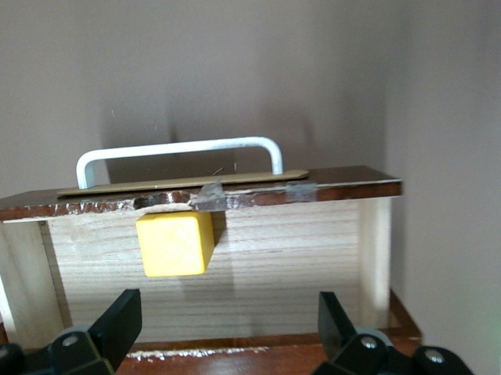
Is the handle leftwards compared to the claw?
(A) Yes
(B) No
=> (A) Yes
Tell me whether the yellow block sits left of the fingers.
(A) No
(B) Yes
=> (B) Yes
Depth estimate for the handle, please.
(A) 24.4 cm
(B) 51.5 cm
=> (A) 24.4 cm
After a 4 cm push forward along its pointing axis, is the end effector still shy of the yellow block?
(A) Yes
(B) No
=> (A) Yes
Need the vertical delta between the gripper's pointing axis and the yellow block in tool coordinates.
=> 1.2 cm up.
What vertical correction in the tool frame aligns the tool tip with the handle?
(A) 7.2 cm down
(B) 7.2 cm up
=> (B) 7.2 cm up
